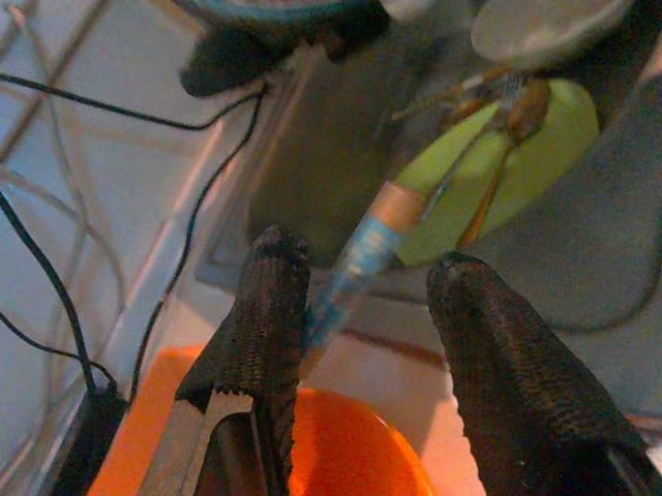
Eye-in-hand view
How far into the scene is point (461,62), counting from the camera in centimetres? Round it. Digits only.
50

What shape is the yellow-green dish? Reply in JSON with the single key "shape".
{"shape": "oval"}

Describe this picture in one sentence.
A gripper with two dark, textured fingers reaches over a cluttered surface with an orange container, a sink area holding a yellow-green dish with utensils on it, and black cables running along a tiled wall.

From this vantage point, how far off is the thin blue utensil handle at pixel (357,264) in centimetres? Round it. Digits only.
10

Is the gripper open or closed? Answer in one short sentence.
The gripper is open.

